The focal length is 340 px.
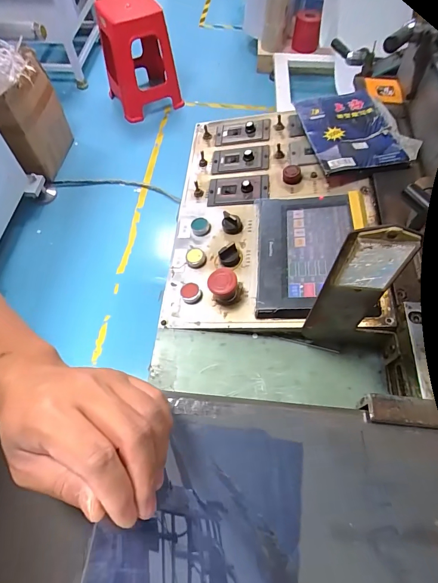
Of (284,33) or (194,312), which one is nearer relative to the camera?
(194,312)

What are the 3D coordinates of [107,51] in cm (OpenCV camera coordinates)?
(-64.9, -140.0, 198.1)

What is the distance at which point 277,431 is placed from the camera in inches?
10.09

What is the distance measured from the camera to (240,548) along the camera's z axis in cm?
22.8

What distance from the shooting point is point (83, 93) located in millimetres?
2186

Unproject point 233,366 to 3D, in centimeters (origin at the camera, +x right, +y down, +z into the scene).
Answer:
(1.8, 9.5, 43.0)

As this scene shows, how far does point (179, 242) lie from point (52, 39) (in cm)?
236.4

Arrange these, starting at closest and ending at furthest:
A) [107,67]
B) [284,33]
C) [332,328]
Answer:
[332,328] < [107,67] < [284,33]

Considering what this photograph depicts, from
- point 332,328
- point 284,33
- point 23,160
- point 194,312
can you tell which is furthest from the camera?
point 284,33

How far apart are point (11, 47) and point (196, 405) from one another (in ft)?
6.250

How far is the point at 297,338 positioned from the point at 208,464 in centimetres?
23.4

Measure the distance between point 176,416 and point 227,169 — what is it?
45.4cm

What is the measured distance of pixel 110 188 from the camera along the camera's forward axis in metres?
1.826

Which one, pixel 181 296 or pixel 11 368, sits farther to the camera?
pixel 181 296

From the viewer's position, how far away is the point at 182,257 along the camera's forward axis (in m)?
0.514

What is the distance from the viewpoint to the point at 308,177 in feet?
1.787

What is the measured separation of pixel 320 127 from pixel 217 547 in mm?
587

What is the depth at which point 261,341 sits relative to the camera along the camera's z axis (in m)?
0.448

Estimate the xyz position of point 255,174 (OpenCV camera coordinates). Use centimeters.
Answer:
(6.1, -19.7, 57.1)

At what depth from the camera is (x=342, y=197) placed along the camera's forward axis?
0.499 meters

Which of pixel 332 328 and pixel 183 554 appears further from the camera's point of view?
pixel 332 328

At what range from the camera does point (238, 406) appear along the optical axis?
269 millimetres

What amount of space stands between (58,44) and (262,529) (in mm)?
2747
